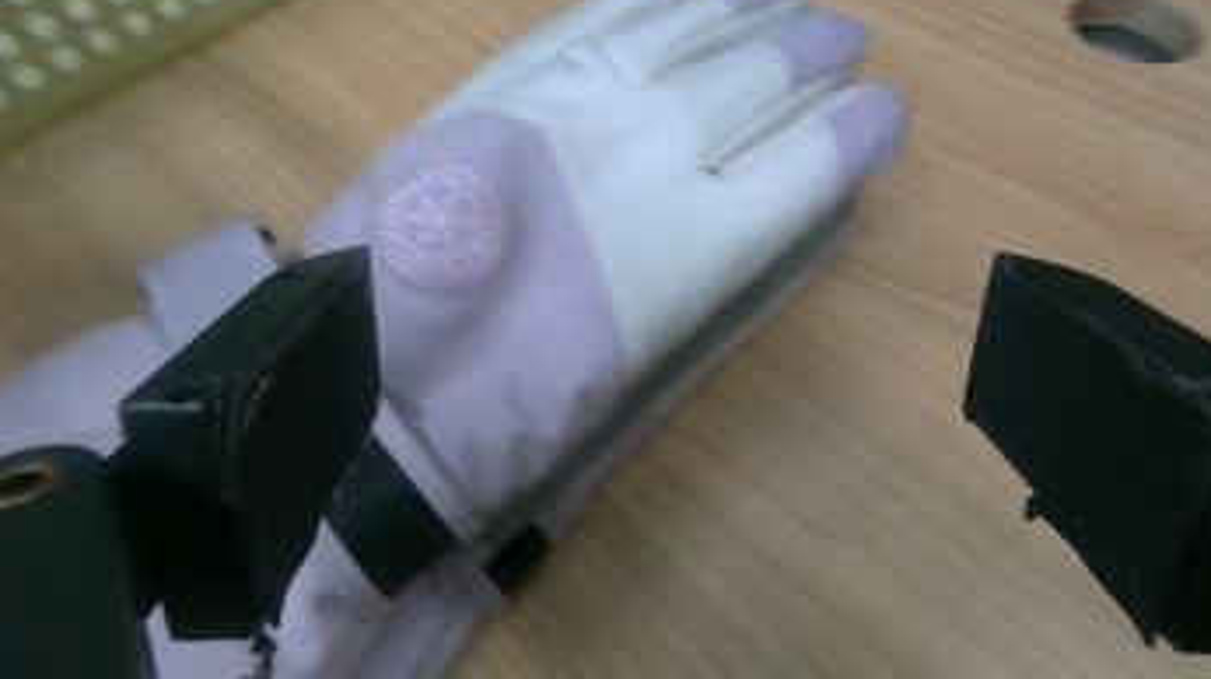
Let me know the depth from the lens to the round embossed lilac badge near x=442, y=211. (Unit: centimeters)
It's 16.5cm away.
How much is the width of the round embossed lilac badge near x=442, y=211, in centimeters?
About 2.8cm, judging by the image.
